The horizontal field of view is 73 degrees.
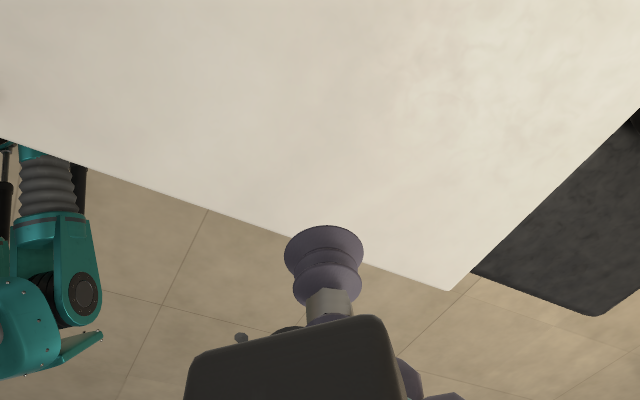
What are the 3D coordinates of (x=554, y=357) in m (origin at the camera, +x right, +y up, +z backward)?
(1.283, -0.862, -2.354)

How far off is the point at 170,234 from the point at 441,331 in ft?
4.506

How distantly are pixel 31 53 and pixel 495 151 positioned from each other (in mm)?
536

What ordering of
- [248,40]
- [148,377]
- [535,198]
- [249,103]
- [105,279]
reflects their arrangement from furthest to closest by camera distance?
[148,377]
[105,279]
[535,198]
[249,103]
[248,40]

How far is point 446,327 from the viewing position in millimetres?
2113

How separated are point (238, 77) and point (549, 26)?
1.103 feet

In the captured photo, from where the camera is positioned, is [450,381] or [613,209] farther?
[450,381]

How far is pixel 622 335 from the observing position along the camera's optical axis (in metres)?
2.268

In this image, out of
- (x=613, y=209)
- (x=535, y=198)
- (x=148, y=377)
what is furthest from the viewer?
(x=148, y=377)

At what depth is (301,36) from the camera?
445 millimetres

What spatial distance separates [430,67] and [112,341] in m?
2.030

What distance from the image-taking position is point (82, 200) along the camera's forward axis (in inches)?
35.01

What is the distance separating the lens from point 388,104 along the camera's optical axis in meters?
0.499

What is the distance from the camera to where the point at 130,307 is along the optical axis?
6.098ft

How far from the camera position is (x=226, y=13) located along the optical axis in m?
0.426

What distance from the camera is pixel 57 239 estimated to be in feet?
2.467

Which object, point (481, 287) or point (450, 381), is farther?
point (450, 381)

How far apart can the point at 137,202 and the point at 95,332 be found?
74.9cm

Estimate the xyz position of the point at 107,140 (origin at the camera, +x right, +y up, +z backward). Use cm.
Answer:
(-24.8, 6.9, -50.2)

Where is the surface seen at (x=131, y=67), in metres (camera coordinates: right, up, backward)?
(-0.198, 0.139, -0.452)

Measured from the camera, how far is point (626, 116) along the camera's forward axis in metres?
0.532

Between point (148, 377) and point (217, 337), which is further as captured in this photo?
point (148, 377)

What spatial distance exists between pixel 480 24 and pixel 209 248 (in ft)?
4.653
